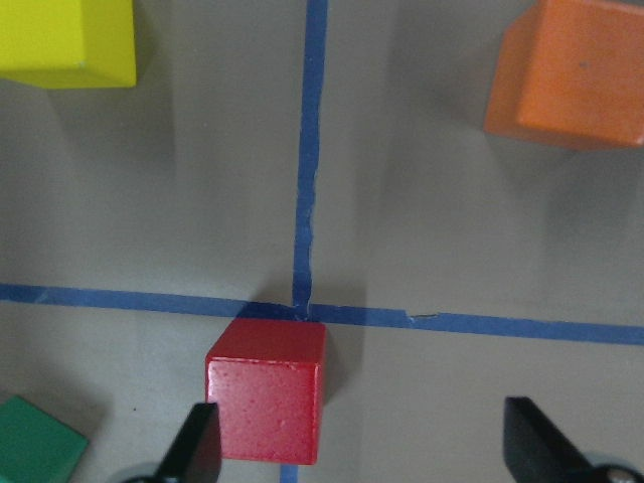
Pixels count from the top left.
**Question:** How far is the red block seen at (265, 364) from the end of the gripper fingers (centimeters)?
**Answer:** 5.3

